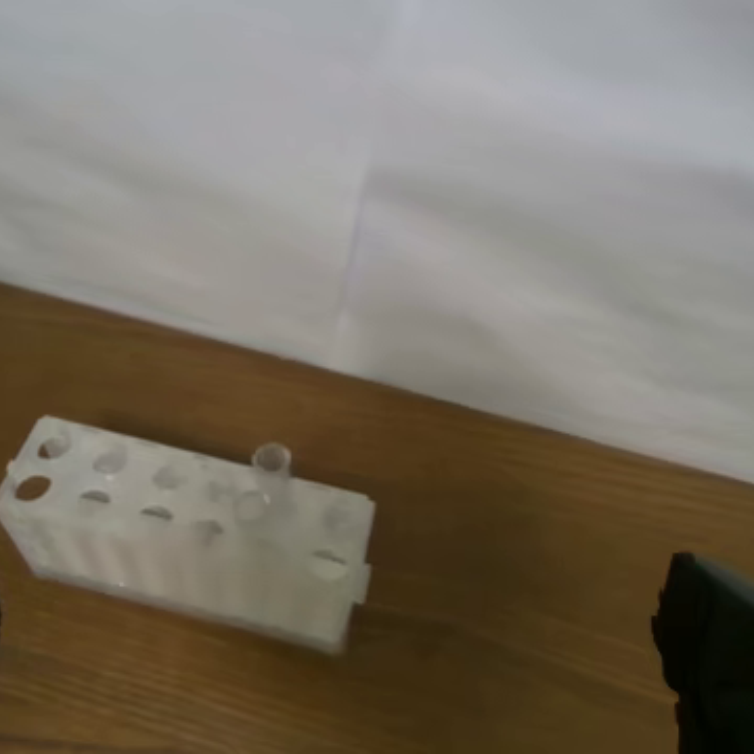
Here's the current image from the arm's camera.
| physical length of the rack | 7 inches. |
